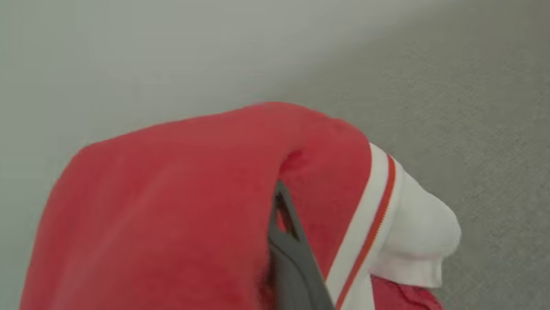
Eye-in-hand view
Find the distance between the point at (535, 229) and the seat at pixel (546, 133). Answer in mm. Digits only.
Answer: 89
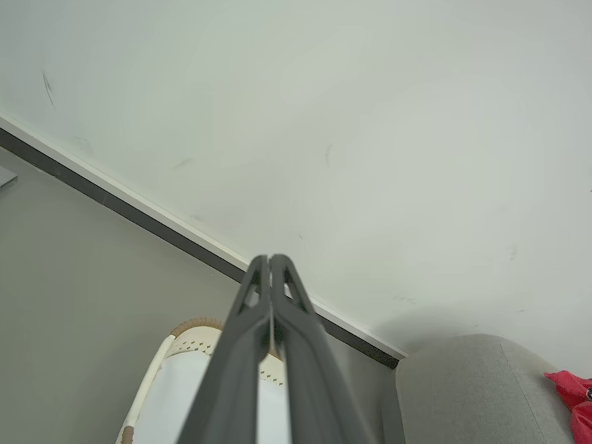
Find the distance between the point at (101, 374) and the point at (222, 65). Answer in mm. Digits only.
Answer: 507
